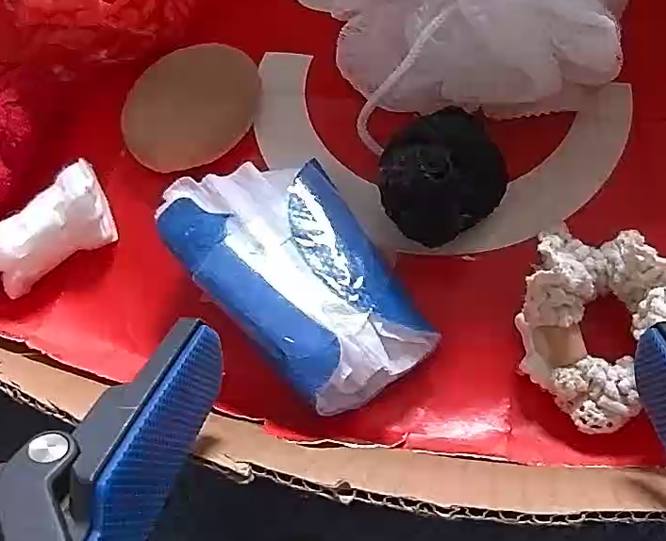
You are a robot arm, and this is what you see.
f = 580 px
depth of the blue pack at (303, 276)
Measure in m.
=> 0.150 m
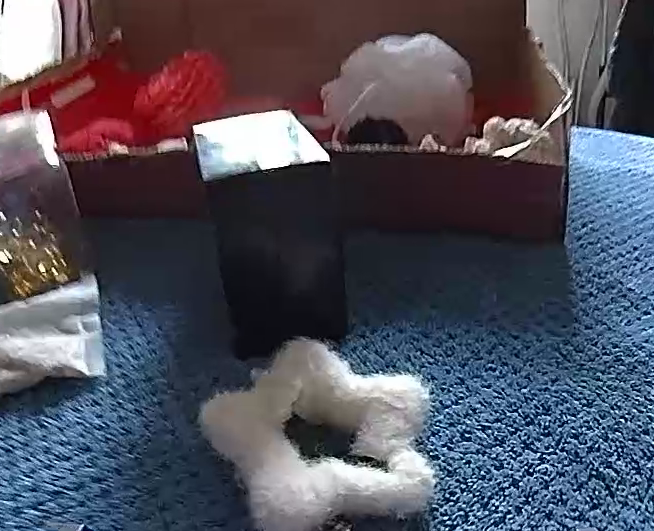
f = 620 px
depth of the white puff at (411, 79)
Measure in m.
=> 0.363 m
